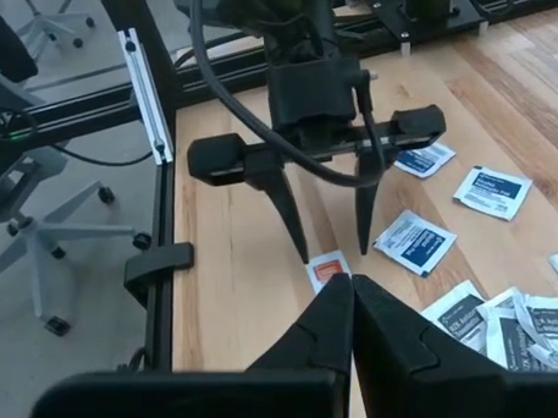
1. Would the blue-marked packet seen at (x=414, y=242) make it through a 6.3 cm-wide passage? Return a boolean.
True
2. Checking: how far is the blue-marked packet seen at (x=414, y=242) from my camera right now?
Approx. 0.320 m
